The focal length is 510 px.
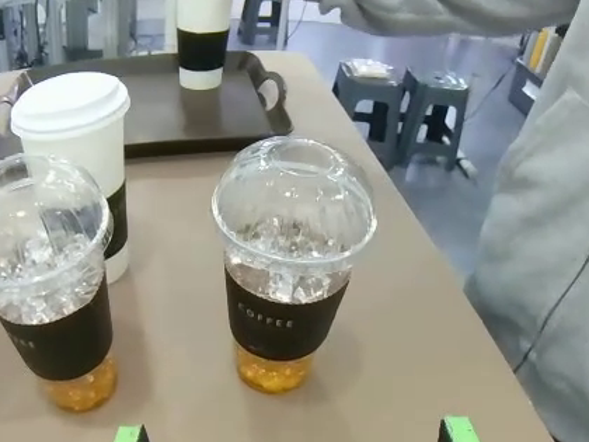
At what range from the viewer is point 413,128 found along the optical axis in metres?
2.313

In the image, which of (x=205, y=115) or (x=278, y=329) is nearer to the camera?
(x=278, y=329)

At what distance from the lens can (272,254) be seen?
0.252 meters

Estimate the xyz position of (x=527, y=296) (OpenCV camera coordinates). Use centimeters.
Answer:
(21.9, 6.9, 43.9)

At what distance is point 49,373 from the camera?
279 mm

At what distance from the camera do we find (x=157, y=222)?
0.490 m

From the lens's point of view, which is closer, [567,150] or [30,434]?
[30,434]

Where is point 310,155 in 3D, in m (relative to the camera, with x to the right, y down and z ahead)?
(0.008, -0.035, 0.267)

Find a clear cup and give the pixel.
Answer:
[293,265]

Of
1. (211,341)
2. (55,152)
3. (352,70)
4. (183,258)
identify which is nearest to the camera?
(55,152)

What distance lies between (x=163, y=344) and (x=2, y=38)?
7.704 feet

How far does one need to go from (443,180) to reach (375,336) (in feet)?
6.874

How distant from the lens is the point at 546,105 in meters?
0.437

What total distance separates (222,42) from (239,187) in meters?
0.498

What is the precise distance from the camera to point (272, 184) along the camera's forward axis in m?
0.252

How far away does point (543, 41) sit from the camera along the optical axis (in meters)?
2.892

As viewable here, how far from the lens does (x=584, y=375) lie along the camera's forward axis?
0.378 m

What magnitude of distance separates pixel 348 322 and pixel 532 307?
180mm
